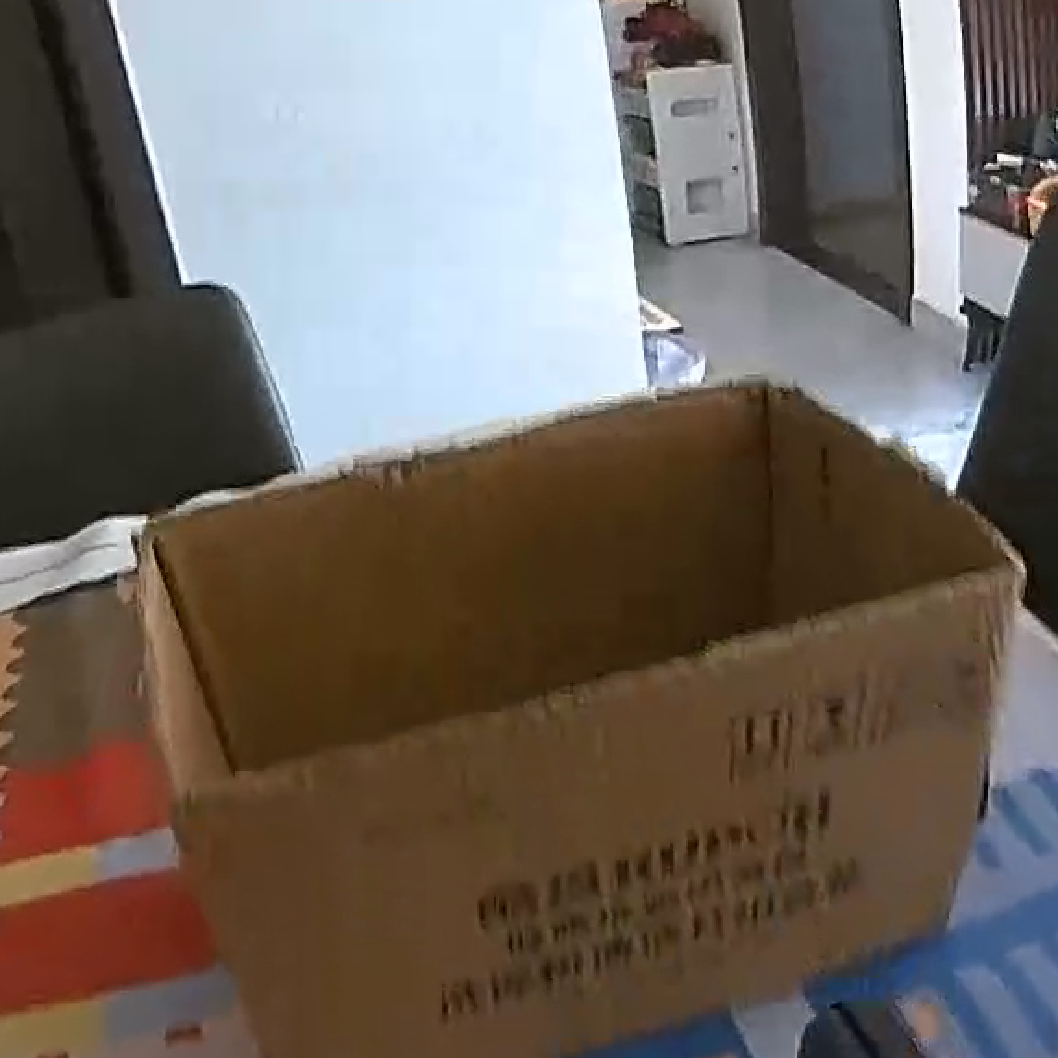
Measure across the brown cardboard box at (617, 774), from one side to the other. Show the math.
Real size ≈ 19.7 cm
Edge pixels: (523, 430), (683, 1015)
Size in the image = sqrt((683 - 523)^2 + (1015 - 430)^2) = 606 px
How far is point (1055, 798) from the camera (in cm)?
38.5
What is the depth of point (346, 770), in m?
0.25
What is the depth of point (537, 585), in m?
0.40
